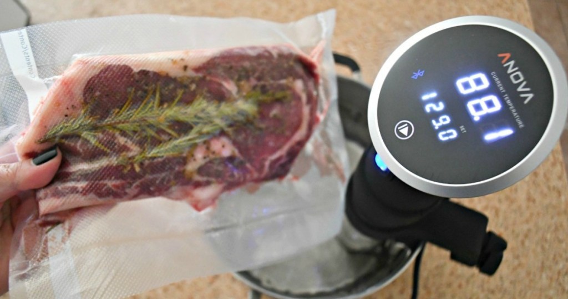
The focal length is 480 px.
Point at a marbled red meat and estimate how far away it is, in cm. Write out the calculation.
Position in the image: (176, 90)
Edges: (19, 152), (317, 99)
Apparent size = √((317 - 19)² + (152 - 99)²) = 303 px
Actual size ≈ 18.0 cm
Depth = focal length × actual size / apparent size = 480 × 18.0 / 303 = 28.5 cm
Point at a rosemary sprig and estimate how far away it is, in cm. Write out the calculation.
Position in the image: (162, 123)
Edges: (40, 140), (288, 97)
Apparent size = √((288 - 40)² + (140 - 97)²) = 252 px
Actual size ≈ 14.8 cm
Depth = focal length × actual size / apparent size = 480 × 14.8 / 252 = 28.2 cm
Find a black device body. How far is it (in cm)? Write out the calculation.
Position in the image: (419, 217)
Edges: (349, 185), (502, 255)
Apparent size = √((502 - 349)² + (255 - 185)²) = 168 px
Actual size ≈ 9.6 cm
Depth = focal length × actual size / apparent size = 480 × 9.6 / 168 = 27.4 cm
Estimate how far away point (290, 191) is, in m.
0.365
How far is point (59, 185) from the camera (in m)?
0.273
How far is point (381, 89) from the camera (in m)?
0.224
